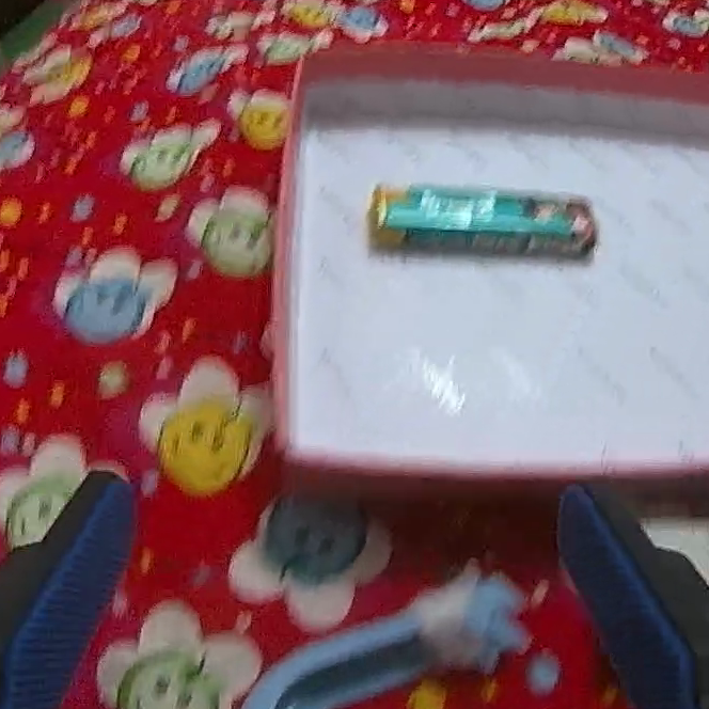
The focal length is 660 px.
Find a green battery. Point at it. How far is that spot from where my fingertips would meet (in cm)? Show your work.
Where the fingertips would meet: at (341, 478), depth ≈ 13.1 cm
Green battery: at (409, 217), depth ≈ 21.6 cm
Ahead = object depth - fingertip depth = 21.6 - 13.1 = 8.5 cm
Right of the fingertips ≈ 2.2 cm
Down from the fingertips ≈ -6.5 cm
Distance = sqrt(ahead^2 + right^2 + down^2) = sqrt(8.5^2 + 2.2^2 + (-6.5)^2) = 10.9 cm
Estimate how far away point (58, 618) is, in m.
0.079
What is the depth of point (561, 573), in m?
0.158
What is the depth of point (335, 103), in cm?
26.0
